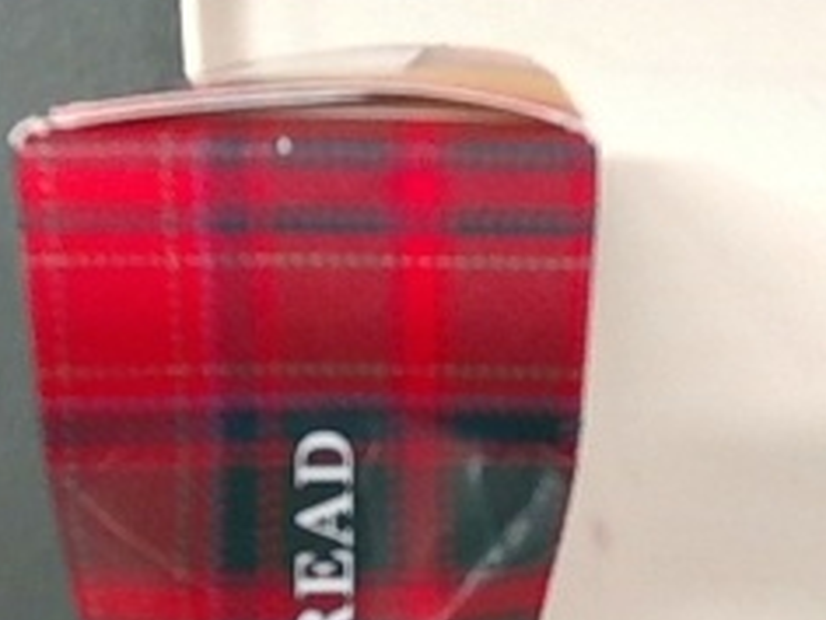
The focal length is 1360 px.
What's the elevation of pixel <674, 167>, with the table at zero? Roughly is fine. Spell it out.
zero millimetres

